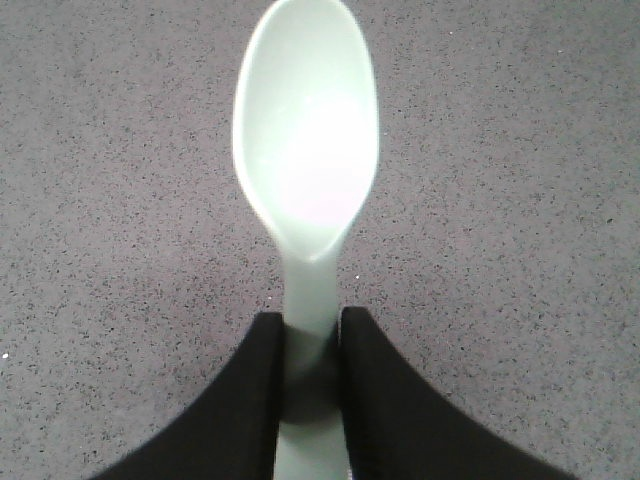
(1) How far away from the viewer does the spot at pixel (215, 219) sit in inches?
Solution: It's about 17.0 inches away.
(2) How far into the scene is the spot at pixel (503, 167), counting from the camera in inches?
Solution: 18.2 inches from the camera.
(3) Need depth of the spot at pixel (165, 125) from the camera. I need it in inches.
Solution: Around 18.4 inches.
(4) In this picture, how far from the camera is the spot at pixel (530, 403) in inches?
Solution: Maybe 15.0 inches.
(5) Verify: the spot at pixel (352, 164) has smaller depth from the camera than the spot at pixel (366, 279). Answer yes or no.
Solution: Yes
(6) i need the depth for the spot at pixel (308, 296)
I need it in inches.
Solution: Depth: 4.4 inches.
